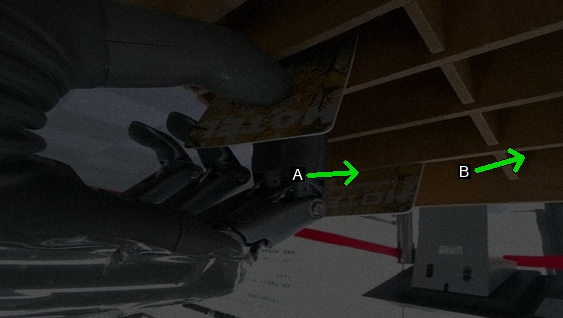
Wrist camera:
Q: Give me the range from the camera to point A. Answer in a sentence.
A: I'd estimate 17cm.
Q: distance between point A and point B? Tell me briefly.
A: About 8cm apart.
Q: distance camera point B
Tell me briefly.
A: Depth: 15cm.
